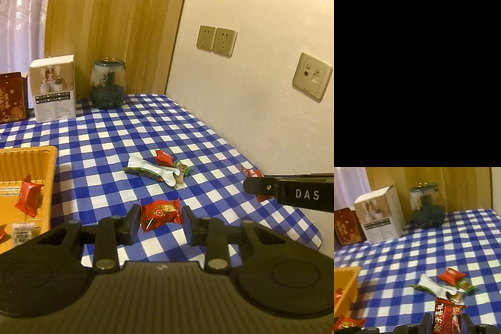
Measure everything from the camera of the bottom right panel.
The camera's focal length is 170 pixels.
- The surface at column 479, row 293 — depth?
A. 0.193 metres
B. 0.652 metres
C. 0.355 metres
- C.
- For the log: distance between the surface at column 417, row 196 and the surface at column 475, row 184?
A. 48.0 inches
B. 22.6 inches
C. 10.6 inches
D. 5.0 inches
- C.
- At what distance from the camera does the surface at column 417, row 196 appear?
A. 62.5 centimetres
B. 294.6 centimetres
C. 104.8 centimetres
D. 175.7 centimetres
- A.
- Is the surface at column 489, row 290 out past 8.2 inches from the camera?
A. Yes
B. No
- A.
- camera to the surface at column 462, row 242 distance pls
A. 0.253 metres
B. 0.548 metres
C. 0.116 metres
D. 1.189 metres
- B.
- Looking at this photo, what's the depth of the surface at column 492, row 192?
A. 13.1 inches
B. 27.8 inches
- B.
